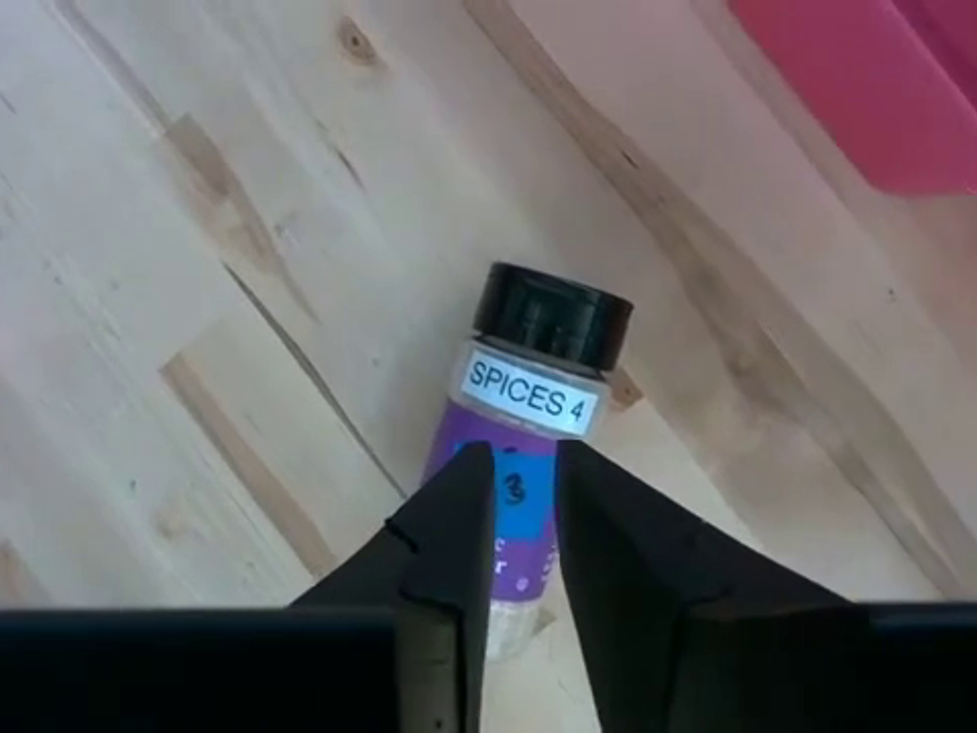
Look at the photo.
Measured at the fingertips, my distance to the purple spice jar at (x=526, y=440) is 7.1 cm.
